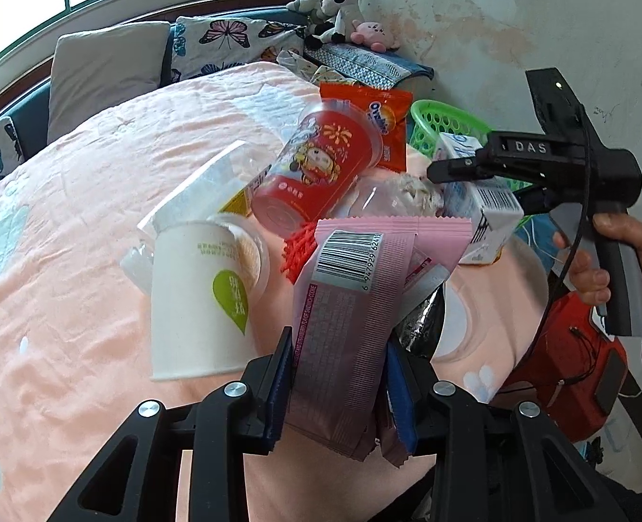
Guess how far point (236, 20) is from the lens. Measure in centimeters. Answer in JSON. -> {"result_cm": 87.2}
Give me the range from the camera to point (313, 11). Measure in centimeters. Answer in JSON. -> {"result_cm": 103.4}
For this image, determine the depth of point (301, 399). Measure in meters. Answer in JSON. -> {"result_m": 0.104}
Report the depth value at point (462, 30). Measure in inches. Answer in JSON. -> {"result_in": 29.2}
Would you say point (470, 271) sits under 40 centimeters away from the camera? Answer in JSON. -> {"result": true}
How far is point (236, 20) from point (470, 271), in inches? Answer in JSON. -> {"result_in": 50.5}
